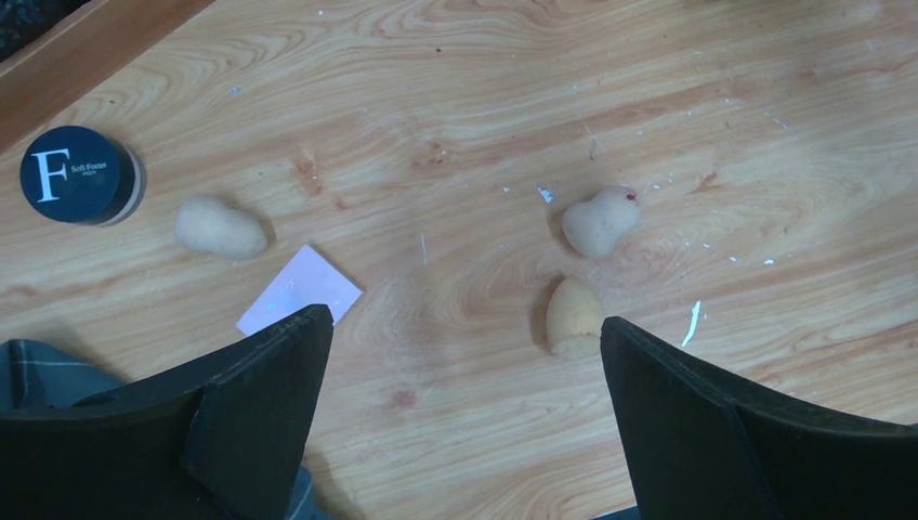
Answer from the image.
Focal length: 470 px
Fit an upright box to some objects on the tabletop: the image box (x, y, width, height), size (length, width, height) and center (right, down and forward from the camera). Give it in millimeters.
dark blue round jar: [21, 126, 124, 99]; [65, 61, 28]; [-247, -54, 315] mm

